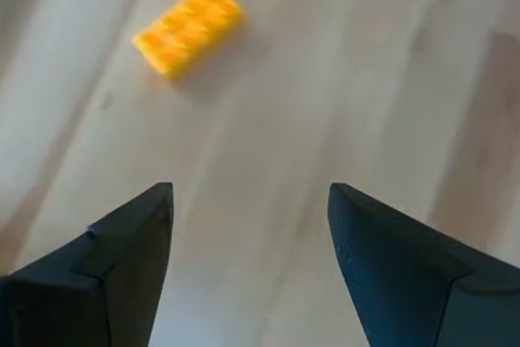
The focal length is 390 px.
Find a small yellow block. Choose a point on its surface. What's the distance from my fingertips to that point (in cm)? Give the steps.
Where the fingertips would meet: pixel (258, 203), depth ≈ 11.0 cm
Small yellow block: pixel (204, 14), depth ≈ 23.7 cm
Ahead = object depth − fingertip depth = 23.7 − 11.0 = 12.7 cm
Right of the fingertips ≈ -2.1 cm
Down from the fingertips ≈ -9.3 cm
Total distance = √(ahead² + right² + down²) = √(12.7² + (-2.1)² + (-9.3)²) = 15.9 cm
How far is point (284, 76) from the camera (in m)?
0.250
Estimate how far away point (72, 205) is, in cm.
24.6
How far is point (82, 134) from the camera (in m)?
0.252
